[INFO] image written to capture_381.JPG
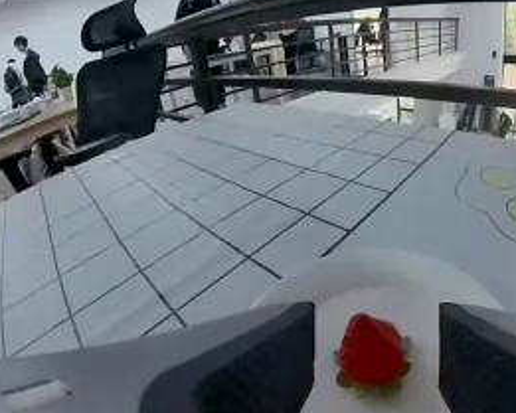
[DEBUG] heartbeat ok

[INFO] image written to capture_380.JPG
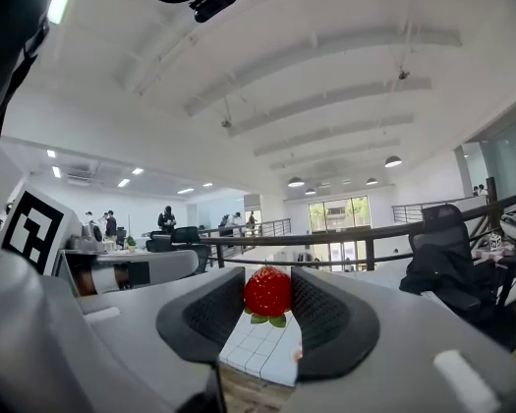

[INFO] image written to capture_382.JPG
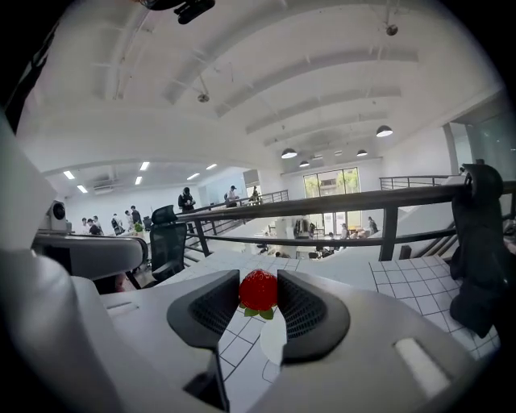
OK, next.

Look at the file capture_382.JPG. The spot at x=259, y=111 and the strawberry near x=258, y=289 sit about 177.8 inches from each other.
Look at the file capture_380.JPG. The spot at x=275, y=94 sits 104.6 inches from the camera.
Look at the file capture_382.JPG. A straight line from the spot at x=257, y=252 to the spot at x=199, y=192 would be 170.9 inches long.
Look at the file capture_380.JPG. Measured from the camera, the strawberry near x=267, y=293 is 3.7 inches away.
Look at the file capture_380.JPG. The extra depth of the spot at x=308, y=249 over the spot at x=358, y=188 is 67.6 inches.
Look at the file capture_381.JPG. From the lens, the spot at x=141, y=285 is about 10.1 inches away.
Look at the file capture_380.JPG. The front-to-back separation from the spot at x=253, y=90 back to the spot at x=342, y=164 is 120.8 inches.
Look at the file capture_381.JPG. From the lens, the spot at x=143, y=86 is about 44.1 inches away.
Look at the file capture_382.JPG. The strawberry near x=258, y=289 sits 3.3 inches from the camera.
